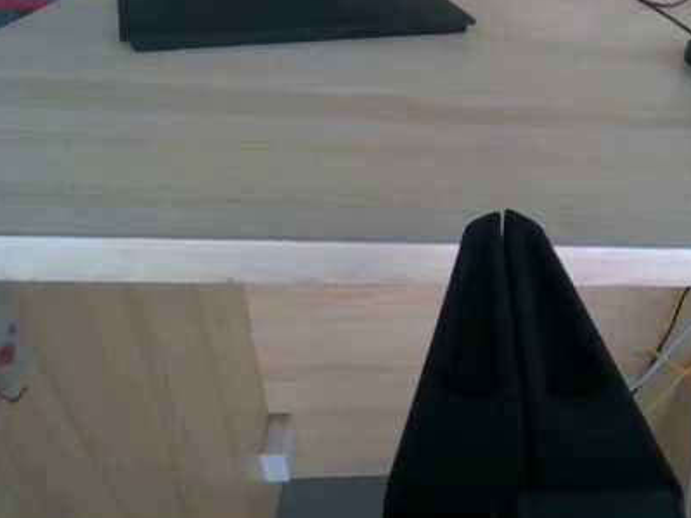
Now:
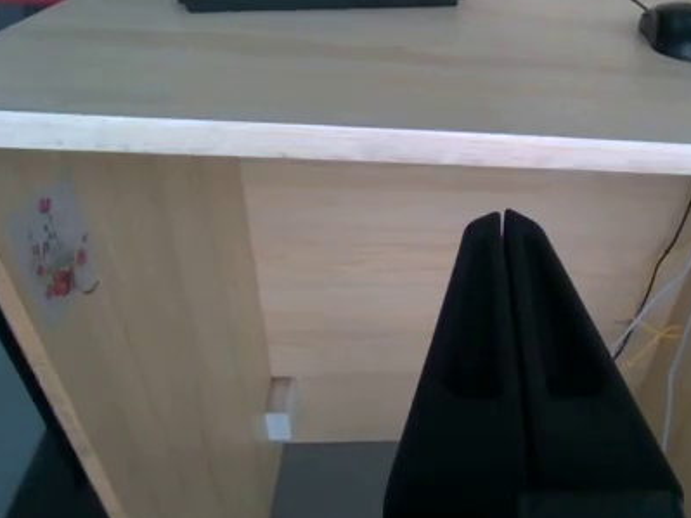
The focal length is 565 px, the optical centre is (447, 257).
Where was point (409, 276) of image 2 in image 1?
[415, 310]
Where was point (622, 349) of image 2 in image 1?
[642, 385]
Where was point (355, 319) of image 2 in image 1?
[358, 354]
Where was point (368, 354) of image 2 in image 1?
[371, 389]
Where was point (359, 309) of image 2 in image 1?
[361, 344]
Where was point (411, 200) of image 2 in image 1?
hidden
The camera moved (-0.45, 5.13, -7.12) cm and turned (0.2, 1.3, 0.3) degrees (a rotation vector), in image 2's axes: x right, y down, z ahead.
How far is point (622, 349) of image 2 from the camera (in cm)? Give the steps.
Match in image 1: (642, 385)
Lens distortion: small
With the camera's turn undone = (642, 385) rotated by (-0.2, -1.3, -0.3) degrees = (629, 385)
Parallax in y = 385 - 349 = 36 px
Pixels from centre = 385 - 257 = 128 px
Depth = (focal length * move down - pixels from centre * move ahead) / parallax = (565 * 5.13 - 128 * (-7.12)) / 36 = (2898.45 - (-911.36)) / 36 = 3809.81 / 36 = 105.8 cm
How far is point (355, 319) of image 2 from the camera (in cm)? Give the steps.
Match in image 1: (358, 354)
Lens distortion: small
With the camera's turn undone = (358, 354) rotated by (-0.2, -1.3, -0.3) degrees = (345, 357)
Parallax in y = 357 - 319 = 38 px
Pixels from centre = 357 - 257 = 100 px
Depth = (focal length * move down - pixels from centre * move ahead) / parallax = (565 * 5.13 - 100 * (-7.12)) / 38 = (2898.45 - (-712)) / 38 = 3610.45 / 38 = 95.0 cm
